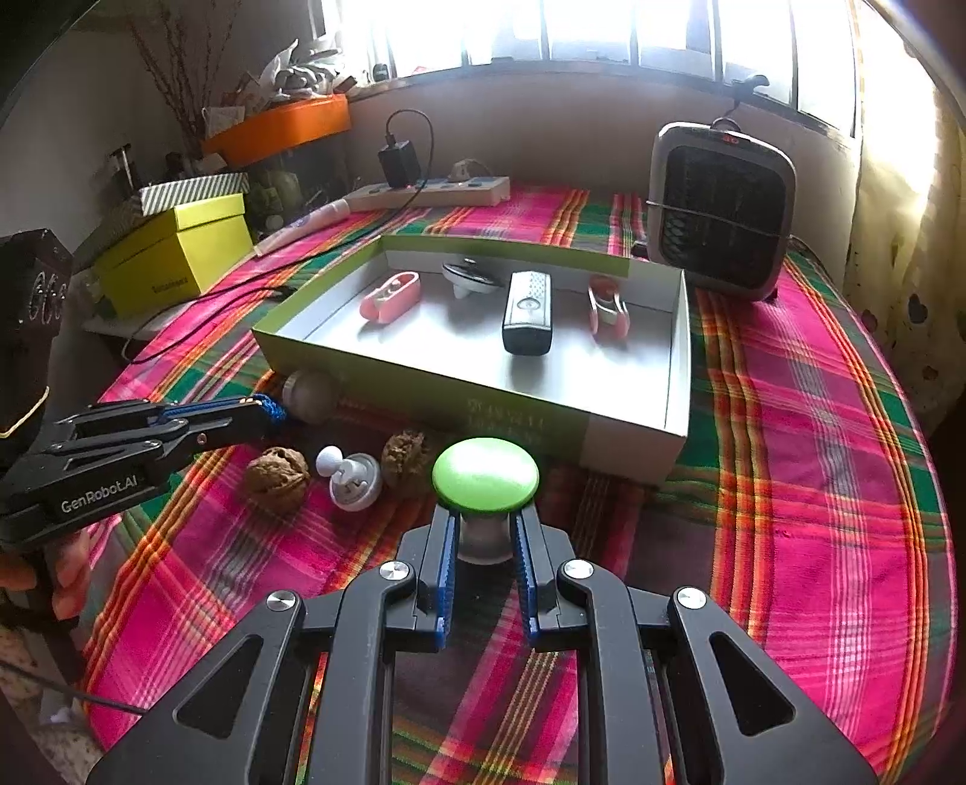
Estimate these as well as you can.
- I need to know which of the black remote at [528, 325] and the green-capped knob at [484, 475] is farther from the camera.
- The more distant is the black remote.
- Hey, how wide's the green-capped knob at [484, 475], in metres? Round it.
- About 0.03 metres, judging by the image.
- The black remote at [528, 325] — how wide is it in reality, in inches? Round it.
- Maybe 1 inch.
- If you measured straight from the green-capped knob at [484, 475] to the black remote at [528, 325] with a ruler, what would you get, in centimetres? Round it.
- approx 11 centimetres
